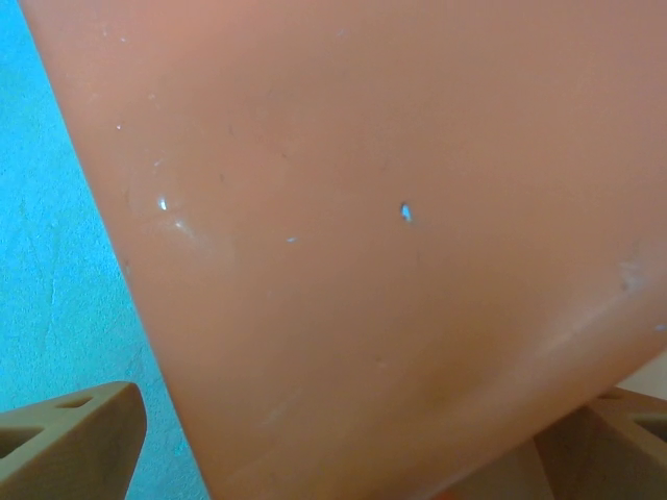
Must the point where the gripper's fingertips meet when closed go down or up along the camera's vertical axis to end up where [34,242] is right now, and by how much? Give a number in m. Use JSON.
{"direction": "up", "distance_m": 0.037}

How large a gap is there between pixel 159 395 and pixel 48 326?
0.069 m

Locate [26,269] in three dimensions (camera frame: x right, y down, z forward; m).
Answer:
(-0.141, 0.010, 0.187)

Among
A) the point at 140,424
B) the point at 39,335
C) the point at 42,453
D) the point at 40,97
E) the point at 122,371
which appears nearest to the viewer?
the point at 42,453

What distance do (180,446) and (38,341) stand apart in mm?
87

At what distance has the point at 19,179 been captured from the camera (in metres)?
0.208

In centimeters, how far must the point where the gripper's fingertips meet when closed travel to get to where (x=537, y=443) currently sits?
4.8

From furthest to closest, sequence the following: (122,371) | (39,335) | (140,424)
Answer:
(39,335) → (122,371) → (140,424)

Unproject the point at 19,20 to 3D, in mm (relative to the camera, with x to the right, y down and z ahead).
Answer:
(-193, -141, 251)

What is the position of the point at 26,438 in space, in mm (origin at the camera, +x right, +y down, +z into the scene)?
(-54, 34, 72)

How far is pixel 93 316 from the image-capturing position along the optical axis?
165mm

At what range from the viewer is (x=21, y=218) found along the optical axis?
19.8cm

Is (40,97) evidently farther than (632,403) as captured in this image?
Yes

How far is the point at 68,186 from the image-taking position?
0.192 m

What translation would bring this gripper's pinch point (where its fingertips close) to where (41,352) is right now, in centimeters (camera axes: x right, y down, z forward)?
(-12.2, 1.0, 7.6)

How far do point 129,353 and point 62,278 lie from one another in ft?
0.180

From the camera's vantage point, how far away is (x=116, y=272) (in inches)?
6.55

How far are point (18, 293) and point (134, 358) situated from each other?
80 millimetres

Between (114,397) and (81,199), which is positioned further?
(81,199)

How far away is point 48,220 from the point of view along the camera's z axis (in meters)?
0.191

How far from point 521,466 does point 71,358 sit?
16.5 cm

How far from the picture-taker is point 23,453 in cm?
6.3

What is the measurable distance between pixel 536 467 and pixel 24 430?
112 millimetres

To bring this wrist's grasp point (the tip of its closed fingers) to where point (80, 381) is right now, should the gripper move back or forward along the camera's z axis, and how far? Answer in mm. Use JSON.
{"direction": "forward", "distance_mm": 64}

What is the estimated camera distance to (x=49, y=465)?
0.214ft

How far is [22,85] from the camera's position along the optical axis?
0.230m

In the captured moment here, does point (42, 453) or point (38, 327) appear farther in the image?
point (38, 327)
